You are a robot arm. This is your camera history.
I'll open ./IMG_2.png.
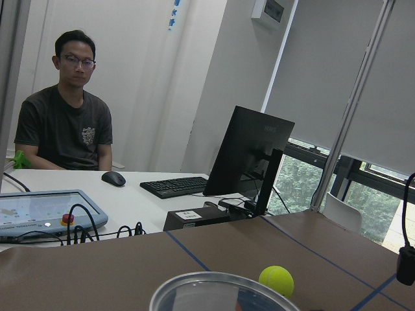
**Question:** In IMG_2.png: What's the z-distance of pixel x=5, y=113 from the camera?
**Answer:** I'd say 43.6 centimeters.

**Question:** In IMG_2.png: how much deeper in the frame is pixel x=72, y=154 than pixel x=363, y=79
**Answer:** About 36.2 centimeters further away.

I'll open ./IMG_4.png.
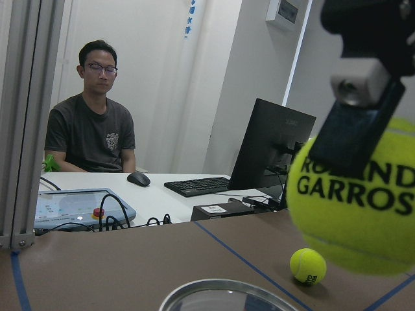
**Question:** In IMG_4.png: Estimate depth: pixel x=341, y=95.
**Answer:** 16.3 centimeters from the camera.

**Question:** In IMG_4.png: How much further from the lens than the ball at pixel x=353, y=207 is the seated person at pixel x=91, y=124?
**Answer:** It's 138.3 centimeters farther away.

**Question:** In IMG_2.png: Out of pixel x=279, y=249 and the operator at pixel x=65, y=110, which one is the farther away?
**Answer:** The operator at pixel x=65, y=110 is the farther one.

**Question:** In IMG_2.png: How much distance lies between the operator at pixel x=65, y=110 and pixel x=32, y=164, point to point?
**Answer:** ~30.9 centimeters

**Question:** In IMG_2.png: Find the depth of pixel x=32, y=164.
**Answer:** It's about 135.7 centimeters away.

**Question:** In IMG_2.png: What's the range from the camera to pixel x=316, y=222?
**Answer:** About 116.7 centimeters.

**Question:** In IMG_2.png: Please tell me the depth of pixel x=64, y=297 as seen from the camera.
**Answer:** The camera is 46.3 centimeters from pixel x=64, y=297.

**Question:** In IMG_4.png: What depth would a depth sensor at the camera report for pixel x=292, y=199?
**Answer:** About 20.5 centimeters from the camera.

